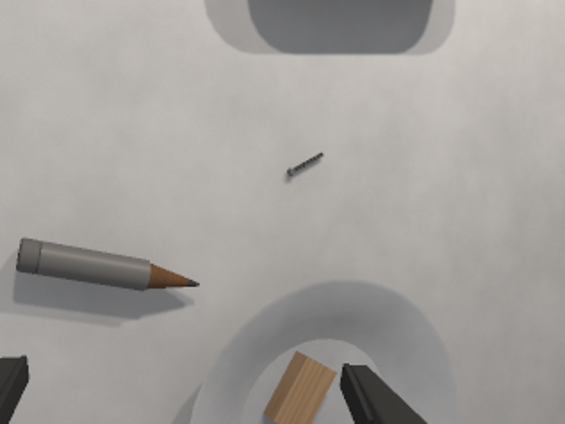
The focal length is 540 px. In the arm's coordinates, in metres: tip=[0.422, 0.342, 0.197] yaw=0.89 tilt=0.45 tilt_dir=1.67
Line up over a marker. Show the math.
Marker: at (95, 266)
Spot straight below the gripper: (80, 276)
Error right in the image ≈ 0.008 m
Error up in the image ≈ 0.005 m
Image right, in the arm's axes = (cos(yaw), sin(yaw)) = (cos(0.89), sin(0.89)) = (0.629, 0.777)
Image up, in the arm's axes = (-sin(yaw), cos(yaw)) = (-0.777, 0.629)
Move = error right × image right + error up × image up = 0.008 × (0.629, 0.777) + 0.005 × (-0.777, 0.629) = (0.001, 0.009) m
Goal = tip + move = (0.422, 0.342) + (0.001, 0.009) = (0.423, 0.351) m
Length of the move = √(0.001² + 0.009²) = 0.009 m
Lined up to begin with (within 0.02 m)? 0.009 < 0.02, so yes
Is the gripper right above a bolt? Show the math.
Bolt: at (303, 164)
Spot straight below the gripper: (80, 276)
Error right in the image ≈ 0.143 m
Error up in the image ≈ 0.068 m
Image right, in the arm's axes = (cos(yaw), sin(yaw)) = (cos(0.89), sin(0.89)) = (0.629, 0.777)
Image up, in the arm's axes = (-sin(yaw), cos(yaw)) = (-0.777, 0.629)
Move = error right × image right + error up × image up = 0.143 × (0.629, 0.777) + 0.068 × (-0.777, 0.629) = (0.037, 0.154) m
Goal = tip + move = (0.422, 0.342) + (0.037, 0.154) = (0.459, 0.496) m
Length of the move = √(0.037² + 0.154²) = 0.158 m
Lined up (within 0.02 m)? 0.158 ≥ 0.02, so no
